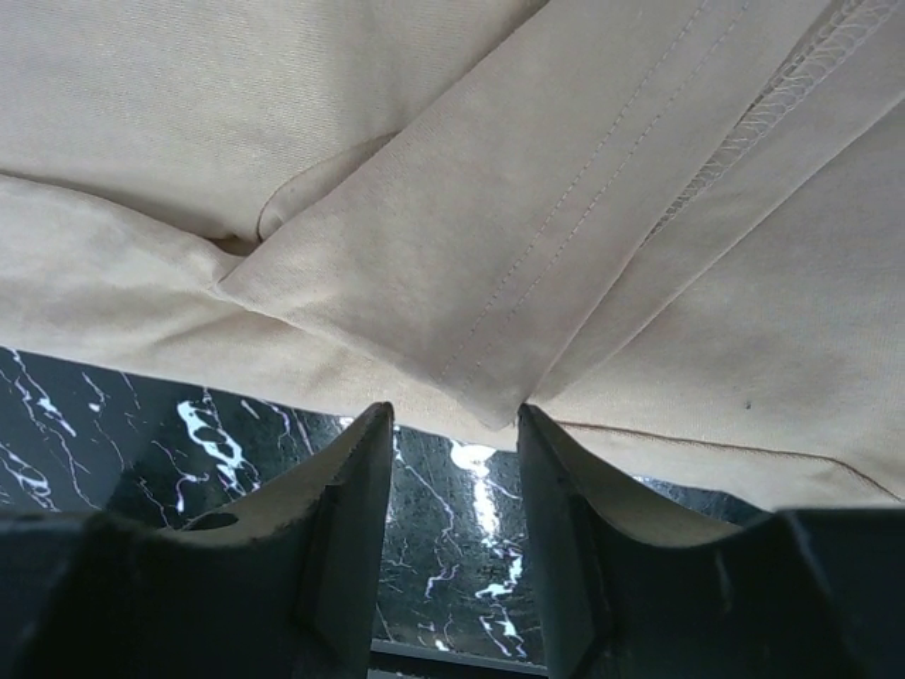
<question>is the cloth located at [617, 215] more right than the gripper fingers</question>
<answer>yes</answer>
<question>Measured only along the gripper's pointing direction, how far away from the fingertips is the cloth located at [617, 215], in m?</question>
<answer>0.028 m</answer>
